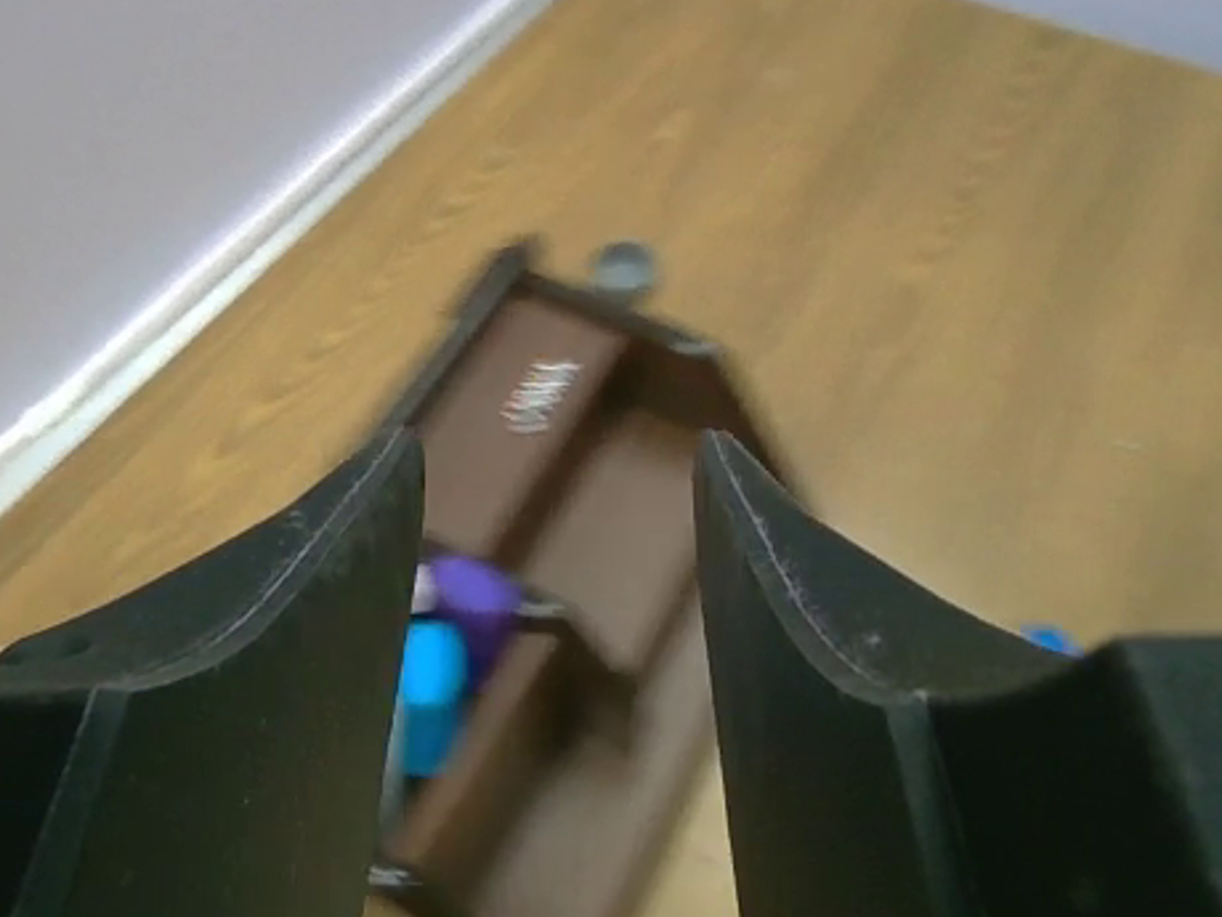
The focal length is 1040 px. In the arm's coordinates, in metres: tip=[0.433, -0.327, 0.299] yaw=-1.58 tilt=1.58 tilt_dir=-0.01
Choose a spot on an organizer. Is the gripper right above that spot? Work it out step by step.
Organizer: pixel (561, 405)
Going straight down, the gripper lands at: (638, 865)
Offset right in the picture ≈ -0.017 m
Offset up in the picture ≈ 0.117 m
Picture right, in the arm's axes = (cos(yaw), sin(yaw)) = (cos(-1.58), sin(-1.58)) = (-0.009, -1.000)
Picture up, in the arm's axes = (-sin(yaw), cos(yaw)) = (1.000, -0.009)
Move = offset right * picture right + offset up * picture up = -0.017 * (-0.009, -1.000) + 0.117 * (1.000, -0.009) = (0.117, 0.016) m
New position = tip + move = (0.433, -0.327) + (0.117, 0.016) = (0.550, -0.311) m
Length of the move = sqrt(0.117^2 + 0.016^2) = 0.118 m
Lined up (within 0.02 m)? 0.118 >= 0.02, so no
